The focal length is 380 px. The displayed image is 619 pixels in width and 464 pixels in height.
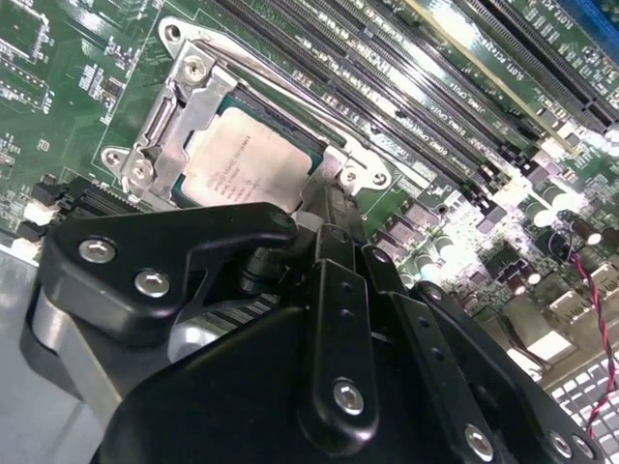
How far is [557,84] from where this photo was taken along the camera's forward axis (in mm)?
134

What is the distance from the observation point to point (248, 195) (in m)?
0.16

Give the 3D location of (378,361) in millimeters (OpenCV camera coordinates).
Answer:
(16, 29, 85)

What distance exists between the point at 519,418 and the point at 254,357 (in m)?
0.06

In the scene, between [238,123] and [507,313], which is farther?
[507,313]

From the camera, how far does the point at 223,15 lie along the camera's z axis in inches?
5.12

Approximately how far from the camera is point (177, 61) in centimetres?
13.4

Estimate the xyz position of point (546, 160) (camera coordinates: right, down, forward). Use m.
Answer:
(0.086, -0.025, 0.136)

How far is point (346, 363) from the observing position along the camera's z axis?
0.229 ft

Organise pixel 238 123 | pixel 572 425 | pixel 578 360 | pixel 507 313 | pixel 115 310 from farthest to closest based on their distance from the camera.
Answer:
pixel 507 313 → pixel 578 360 → pixel 238 123 → pixel 572 425 → pixel 115 310

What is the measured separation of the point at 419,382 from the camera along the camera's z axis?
7.6 centimetres

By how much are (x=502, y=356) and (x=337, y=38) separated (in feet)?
0.37

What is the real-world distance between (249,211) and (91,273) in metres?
0.05

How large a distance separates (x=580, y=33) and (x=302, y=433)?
0.518 feet

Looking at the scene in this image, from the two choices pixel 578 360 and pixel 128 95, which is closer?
pixel 128 95

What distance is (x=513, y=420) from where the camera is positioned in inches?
3.40

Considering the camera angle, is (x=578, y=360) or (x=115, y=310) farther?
(x=578, y=360)

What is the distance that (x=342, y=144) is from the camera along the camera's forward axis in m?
0.15

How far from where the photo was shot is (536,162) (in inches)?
5.45

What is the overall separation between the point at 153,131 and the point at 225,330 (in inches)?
4.19

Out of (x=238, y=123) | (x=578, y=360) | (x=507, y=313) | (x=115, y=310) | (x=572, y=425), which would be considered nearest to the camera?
(x=115, y=310)

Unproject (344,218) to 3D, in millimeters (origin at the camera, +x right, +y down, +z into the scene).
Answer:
(13, -4, 140)

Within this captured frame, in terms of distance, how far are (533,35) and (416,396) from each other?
121 millimetres
